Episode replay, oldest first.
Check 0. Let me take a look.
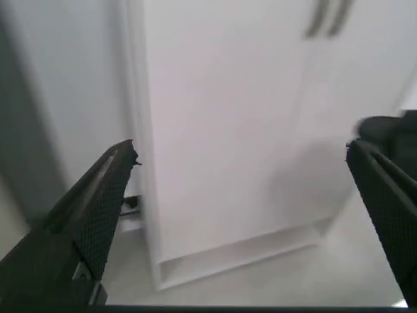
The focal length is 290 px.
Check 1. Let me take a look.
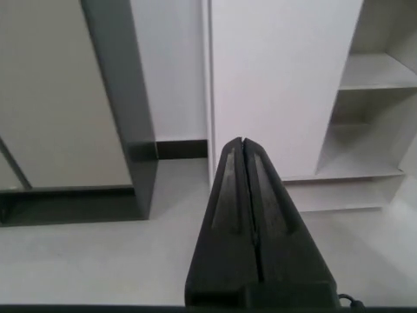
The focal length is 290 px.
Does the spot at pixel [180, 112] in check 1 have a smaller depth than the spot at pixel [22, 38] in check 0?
No
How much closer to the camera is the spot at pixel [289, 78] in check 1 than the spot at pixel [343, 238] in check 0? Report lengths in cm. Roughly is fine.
34cm
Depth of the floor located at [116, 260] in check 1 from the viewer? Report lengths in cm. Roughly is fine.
Roughly 69cm
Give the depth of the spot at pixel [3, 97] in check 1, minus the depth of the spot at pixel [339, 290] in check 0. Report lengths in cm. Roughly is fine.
-21cm
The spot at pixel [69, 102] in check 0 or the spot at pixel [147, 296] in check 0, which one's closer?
The spot at pixel [69, 102] in check 0
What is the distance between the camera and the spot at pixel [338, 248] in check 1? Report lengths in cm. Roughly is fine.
Roughly 69cm
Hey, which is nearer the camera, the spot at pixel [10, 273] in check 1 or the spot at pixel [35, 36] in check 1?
The spot at pixel [35, 36] in check 1
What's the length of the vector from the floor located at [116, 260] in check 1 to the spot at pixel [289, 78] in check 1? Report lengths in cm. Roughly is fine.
Roughly 57cm
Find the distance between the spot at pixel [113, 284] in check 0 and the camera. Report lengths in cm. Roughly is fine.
Roughly 72cm
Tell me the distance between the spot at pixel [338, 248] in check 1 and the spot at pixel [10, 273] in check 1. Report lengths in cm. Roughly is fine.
Roughly 79cm
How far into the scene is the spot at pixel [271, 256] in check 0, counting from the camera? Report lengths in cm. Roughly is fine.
Roughly 80cm
